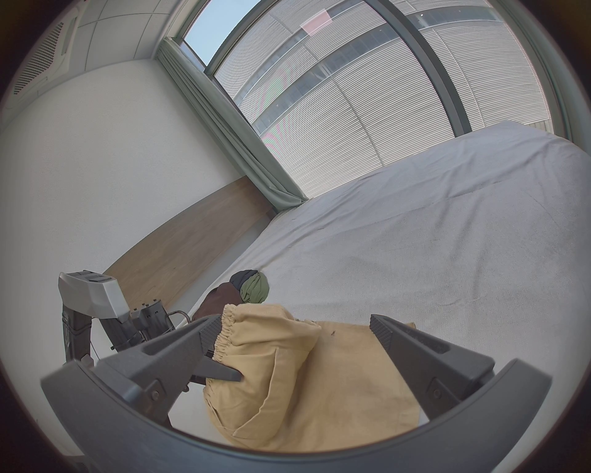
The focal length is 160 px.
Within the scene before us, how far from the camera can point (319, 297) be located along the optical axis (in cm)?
35.7

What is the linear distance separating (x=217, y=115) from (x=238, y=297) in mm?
1456

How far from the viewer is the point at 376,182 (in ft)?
2.48

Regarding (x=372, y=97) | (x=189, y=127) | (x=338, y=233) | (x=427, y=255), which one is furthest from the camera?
(x=189, y=127)

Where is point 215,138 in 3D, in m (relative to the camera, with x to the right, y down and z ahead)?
(-0.738, -0.910, 1.242)

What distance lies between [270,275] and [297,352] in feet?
1.44

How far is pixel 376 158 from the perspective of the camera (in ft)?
3.34

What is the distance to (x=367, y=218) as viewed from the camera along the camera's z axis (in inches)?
20.14

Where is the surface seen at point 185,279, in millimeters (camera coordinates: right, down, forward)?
(-657, 255, 822)

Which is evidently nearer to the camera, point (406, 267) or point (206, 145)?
point (406, 267)

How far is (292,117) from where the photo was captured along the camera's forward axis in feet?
3.50

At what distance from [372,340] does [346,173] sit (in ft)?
3.92

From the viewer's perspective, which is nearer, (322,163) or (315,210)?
(315,210)

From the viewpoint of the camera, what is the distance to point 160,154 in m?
0.89

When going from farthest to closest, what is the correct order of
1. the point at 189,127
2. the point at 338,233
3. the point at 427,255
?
the point at 189,127, the point at 338,233, the point at 427,255

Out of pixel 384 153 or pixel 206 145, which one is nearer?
pixel 384 153

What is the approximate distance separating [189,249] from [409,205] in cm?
113.4

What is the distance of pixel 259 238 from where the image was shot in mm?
1136

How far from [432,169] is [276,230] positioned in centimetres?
91.3

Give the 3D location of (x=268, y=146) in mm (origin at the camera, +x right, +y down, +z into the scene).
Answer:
(-231, -782, 1260)

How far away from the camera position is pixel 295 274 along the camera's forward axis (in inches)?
19.49

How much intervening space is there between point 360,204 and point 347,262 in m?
0.35

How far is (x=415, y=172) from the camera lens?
56.5cm
